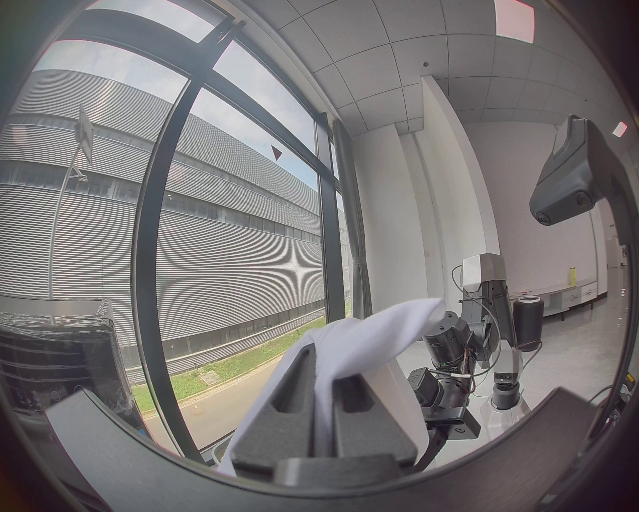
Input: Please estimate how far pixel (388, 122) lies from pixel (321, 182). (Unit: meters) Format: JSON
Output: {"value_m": 1.44}
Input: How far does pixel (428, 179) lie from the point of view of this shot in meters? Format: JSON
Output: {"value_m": 1.88}
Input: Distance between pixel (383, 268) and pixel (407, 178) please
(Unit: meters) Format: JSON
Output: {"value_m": 1.14}
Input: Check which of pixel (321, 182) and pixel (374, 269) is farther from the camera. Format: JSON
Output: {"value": "pixel (374, 269)"}
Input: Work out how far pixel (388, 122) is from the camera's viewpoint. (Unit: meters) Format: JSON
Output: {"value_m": 1.88}
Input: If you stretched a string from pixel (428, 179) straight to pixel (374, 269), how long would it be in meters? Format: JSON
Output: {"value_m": 1.37}
